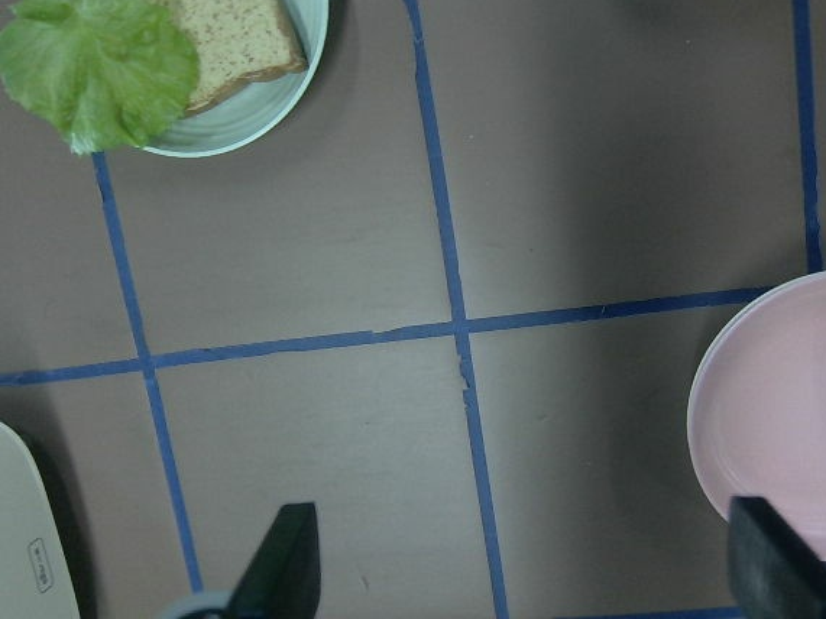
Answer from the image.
### gripper to the white plate seen at (x=262, y=104): go left or go right?
left

### What is the lateral distance, with direction, from the gripper tips to the pink plate seen at (x=807, y=401)?
21.5cm right

### After going 20cm forward, am I still short of the white plate seen at (x=262, y=104)?
yep

